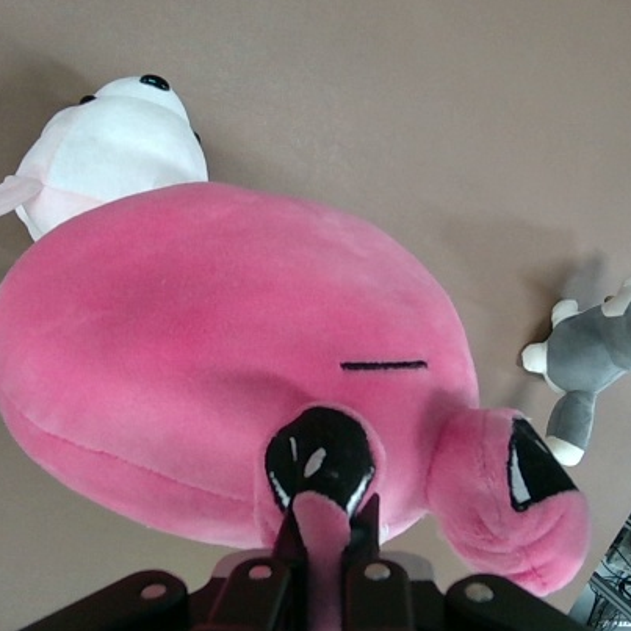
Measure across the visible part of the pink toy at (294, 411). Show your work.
Physical size ≈ 17.6 cm
Edge pixels: (55, 232), (539, 594)
Apparent size = √((539 - 55)² + (594 - 232)²) = 604 px
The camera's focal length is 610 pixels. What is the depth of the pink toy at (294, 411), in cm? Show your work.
Distance = focal length · physical size / apparent size = 610 · 17.6 / 604 = 17.8 cm
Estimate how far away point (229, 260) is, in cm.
18.5
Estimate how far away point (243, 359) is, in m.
0.17
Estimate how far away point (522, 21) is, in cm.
60.8
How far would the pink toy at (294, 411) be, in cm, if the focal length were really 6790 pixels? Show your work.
Distance = focal length · physical size / apparent size = 6790 · 17.6 / 604 = 197.9 cm
